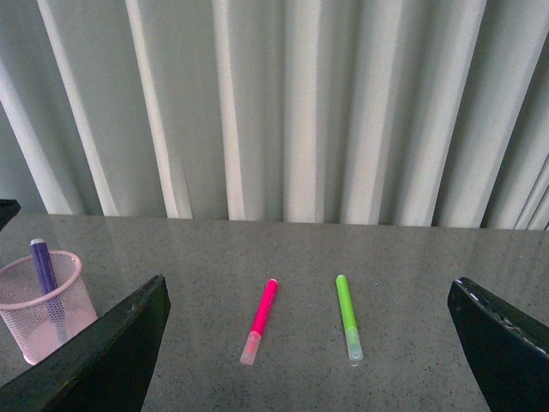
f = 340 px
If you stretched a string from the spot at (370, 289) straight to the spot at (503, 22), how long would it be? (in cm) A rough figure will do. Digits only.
42
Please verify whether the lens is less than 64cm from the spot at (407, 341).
Yes
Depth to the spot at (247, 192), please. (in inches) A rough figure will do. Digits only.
25
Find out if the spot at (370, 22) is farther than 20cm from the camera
Yes
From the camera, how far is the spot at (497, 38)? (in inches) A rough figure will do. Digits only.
19
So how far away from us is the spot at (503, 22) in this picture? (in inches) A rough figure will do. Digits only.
19
